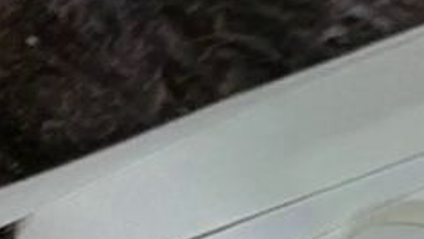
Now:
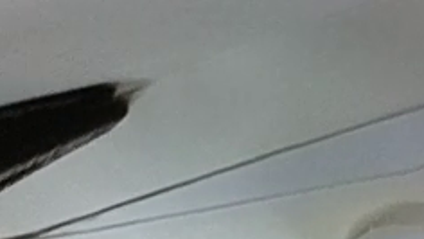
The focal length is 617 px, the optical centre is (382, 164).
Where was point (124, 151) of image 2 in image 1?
out of view
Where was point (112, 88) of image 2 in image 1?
out of view
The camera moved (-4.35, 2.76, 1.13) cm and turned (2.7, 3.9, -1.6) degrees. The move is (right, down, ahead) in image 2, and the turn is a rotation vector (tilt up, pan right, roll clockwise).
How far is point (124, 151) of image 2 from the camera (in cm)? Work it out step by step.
In image 1: out of view, so can't triangulate
Depth ≈ 10.0 cm
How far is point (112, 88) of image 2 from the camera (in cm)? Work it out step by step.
In image 1: out of view, so can't triangulate
Depth ≈ 9.1 cm
